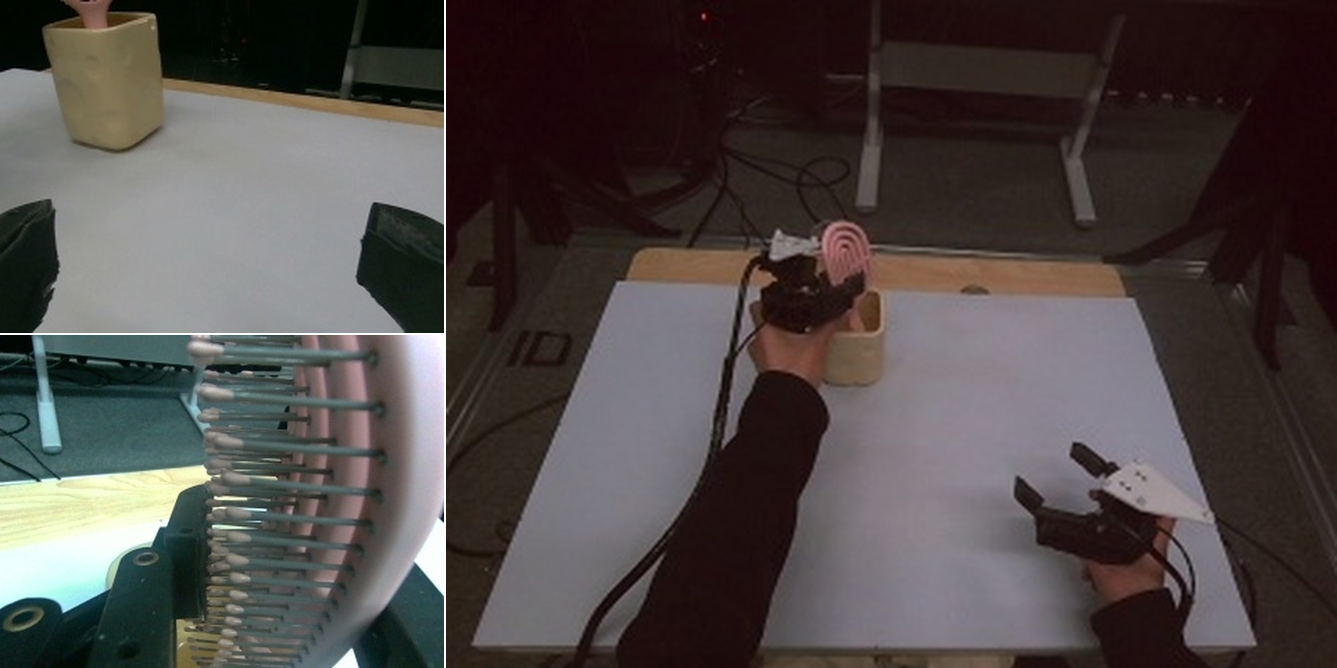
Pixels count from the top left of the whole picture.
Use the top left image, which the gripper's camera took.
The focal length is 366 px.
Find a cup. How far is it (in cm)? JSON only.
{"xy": [109, 79], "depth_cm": 30.5}
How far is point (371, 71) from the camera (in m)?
1.500
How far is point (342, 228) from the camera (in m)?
0.239
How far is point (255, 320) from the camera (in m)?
0.188
